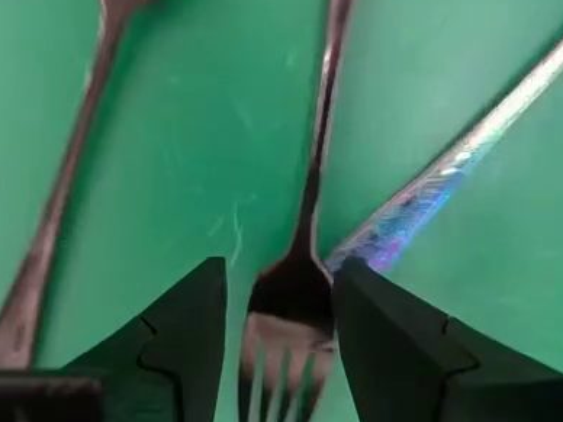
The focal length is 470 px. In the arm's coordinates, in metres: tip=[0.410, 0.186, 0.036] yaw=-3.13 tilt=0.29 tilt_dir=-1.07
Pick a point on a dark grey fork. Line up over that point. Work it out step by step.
Dark grey fork: at (295, 305)
Spot straight below the gripper: (286, 248)
Gap right in the image ≈ 0.003 m
Gap up in the image ≈ -0.017 m
Image right, in the arm's axes = (cos(yaw), sin(yaw)) = (cos(-3.13), sin(-3.13)) = (-1.000, -0.012)
Image up, in the arm's axes = (-sin(yaw), cos(yaw)) = (0.012, -1.000)
Move = gap right * image right + gap up * image up = 0.003 * (-1.000, -0.012) + (-0.017) * (0.012, -1.000) = (-0.003, 0.017) m
New position = tip + move = (0.410, 0.186) + (-0.003, 0.017) = (0.407, 0.203) m
Distance to move = sqrt((-0.003)^2 + 0.017^2) = 0.017 m
Lined up to begin with (within 0.02 m)? 0.017 < 0.02, so yes
